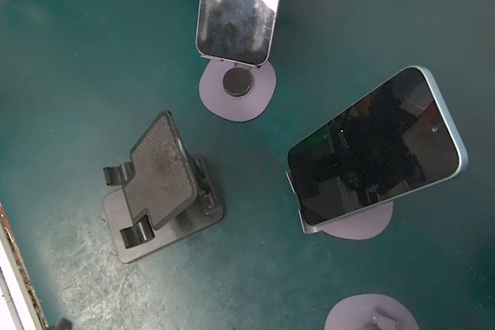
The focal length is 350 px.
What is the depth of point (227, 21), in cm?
32.0
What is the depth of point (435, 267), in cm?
32.3
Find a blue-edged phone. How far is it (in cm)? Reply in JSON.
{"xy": [390, 147], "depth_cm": 24.1}
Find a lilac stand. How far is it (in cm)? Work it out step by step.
Location: (236, 108)
Endpoints: (199, 89), (274, 92)
Size in the image = sqrt((274 - 199)**2 + (92 - 89)**2) = 75 px
True size ~ 8.4 cm
Distance from the camera = focal length * true size / size in the image = 350 * 8.4 / 75 = 39.2 cm
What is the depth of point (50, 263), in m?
0.365
